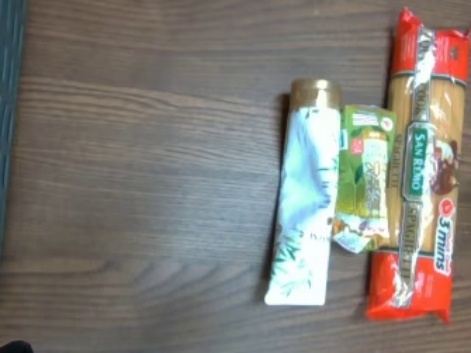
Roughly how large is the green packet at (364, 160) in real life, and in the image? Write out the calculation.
Real size ≈ 13.8 cm
Edges: (359, 252), (368, 108)
Size in the image = √((368 − 359)² + (252 − 108)²) = 144 px
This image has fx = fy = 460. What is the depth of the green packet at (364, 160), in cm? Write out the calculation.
Distance = focal length × real size / size in the image = 460 × 13.8 / 144 = 44.1 cm
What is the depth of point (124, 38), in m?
0.433
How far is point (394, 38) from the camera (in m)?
0.494
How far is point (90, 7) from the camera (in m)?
0.429
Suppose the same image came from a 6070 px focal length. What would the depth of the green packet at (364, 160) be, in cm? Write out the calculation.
Distance = focal length × real size / size in the image = 6070 × 13.8 / 144 = 581.7 cm
